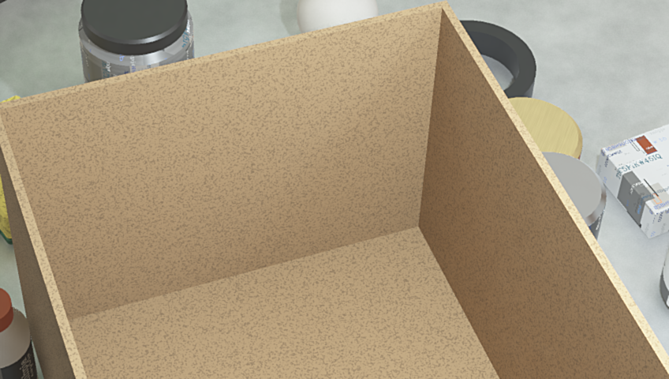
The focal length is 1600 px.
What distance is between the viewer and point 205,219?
3.616 ft

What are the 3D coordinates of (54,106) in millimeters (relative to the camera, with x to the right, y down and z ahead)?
(-170, -51, 975)

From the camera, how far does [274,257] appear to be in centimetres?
116.0

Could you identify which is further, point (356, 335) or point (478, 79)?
point (356, 335)

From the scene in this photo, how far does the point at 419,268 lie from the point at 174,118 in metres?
0.244

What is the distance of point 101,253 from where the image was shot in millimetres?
1089

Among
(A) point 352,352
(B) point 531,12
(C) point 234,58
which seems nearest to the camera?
(C) point 234,58

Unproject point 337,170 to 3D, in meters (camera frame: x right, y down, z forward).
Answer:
(0.002, -0.013, 1.115)

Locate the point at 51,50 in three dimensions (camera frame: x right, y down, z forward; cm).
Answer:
(-23.2, -11.3, 131.4)

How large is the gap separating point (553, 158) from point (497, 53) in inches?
9.30

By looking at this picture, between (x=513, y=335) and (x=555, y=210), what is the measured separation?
14.7 centimetres

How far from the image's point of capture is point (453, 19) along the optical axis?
1.028 m

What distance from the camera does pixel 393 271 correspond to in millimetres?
1167

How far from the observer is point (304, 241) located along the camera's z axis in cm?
115.9

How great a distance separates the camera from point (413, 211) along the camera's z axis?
1.181m

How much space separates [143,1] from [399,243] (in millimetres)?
257

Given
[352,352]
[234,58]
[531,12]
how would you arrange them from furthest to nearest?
[531,12] → [352,352] → [234,58]

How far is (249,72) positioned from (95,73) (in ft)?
0.585

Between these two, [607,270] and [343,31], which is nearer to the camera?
[607,270]

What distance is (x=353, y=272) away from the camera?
116.5 centimetres

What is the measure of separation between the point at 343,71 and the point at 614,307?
258 millimetres

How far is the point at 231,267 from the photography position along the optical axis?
1151mm
